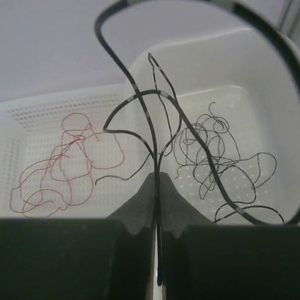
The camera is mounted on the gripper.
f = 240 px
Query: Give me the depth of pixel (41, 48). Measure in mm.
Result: 421 mm
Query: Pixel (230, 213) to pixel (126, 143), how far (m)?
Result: 0.264 m
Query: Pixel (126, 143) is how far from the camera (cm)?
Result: 55.0 cm
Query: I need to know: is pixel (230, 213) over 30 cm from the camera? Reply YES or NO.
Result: YES
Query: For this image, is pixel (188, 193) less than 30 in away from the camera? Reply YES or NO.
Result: YES
